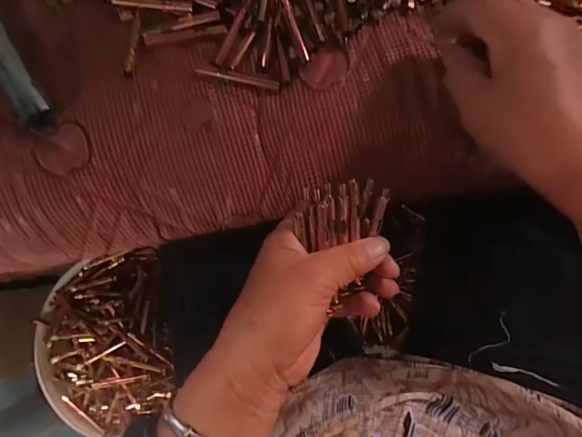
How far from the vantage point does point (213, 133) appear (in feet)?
0.92

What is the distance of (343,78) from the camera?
0.28m

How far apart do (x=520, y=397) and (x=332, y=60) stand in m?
0.28

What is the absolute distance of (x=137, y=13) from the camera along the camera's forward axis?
291 millimetres

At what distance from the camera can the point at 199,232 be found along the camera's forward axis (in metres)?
0.30

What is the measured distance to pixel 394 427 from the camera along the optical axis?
0.25 m

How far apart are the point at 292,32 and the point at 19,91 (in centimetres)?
18.5

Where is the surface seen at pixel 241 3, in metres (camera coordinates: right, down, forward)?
(-0.035, -0.153, 0.283)

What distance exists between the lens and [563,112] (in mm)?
201

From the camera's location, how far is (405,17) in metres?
0.29

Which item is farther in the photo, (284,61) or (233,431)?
(284,61)

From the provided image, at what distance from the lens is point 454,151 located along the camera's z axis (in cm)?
27.4

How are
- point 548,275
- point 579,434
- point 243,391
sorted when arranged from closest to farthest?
point 243,391 < point 579,434 < point 548,275

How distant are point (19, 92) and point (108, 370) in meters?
0.36

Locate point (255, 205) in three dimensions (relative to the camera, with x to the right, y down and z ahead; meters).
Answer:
(-0.026, -0.010, 0.290)

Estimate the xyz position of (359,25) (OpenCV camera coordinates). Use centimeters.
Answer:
(4.9, -13.8, 28.4)

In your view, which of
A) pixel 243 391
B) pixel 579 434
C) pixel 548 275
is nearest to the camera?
pixel 243 391

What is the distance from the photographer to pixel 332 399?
0.955 feet

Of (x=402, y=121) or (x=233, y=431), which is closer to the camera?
(x=233, y=431)

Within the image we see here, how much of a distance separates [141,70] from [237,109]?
0.244ft

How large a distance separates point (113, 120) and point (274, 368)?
0.20 m

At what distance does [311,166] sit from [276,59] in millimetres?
82

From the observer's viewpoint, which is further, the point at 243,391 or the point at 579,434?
the point at 579,434
